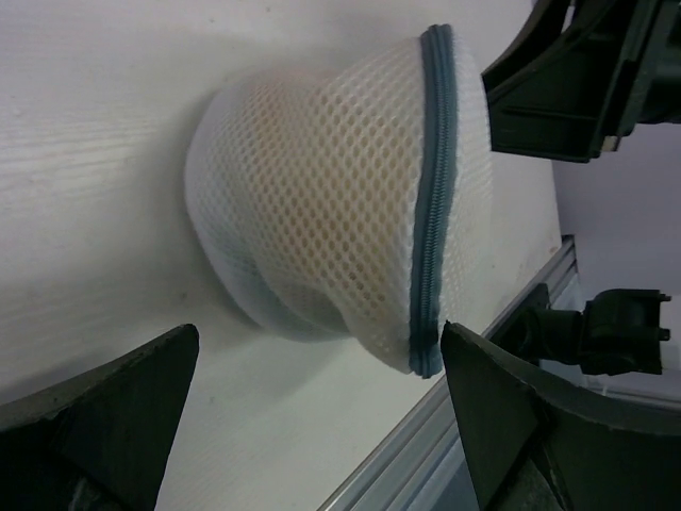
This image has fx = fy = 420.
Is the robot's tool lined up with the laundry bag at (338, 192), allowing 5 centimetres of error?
yes
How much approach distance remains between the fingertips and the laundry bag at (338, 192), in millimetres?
31 millimetres more.
